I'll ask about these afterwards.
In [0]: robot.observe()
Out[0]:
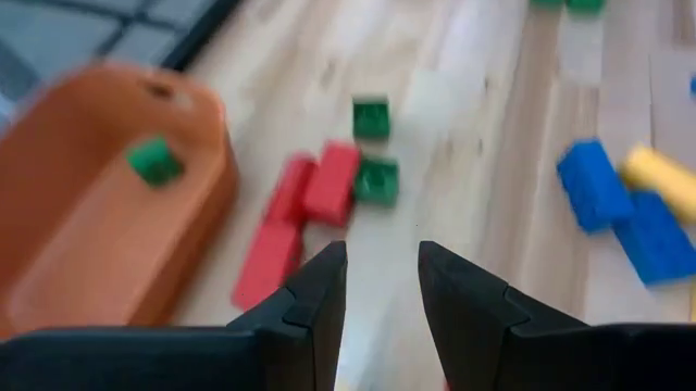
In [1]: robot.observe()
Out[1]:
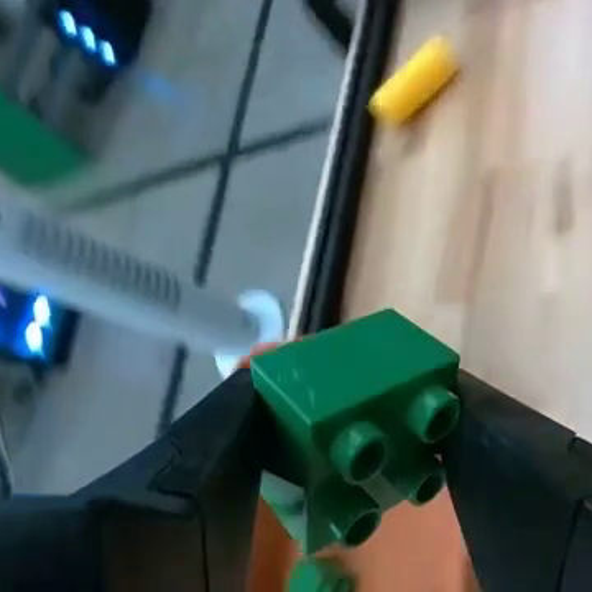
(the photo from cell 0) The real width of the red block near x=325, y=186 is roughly 3.2 centimetres.
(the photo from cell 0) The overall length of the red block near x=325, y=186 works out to 6.6 centimetres.
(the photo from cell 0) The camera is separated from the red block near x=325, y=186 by 26.3 centimetres.
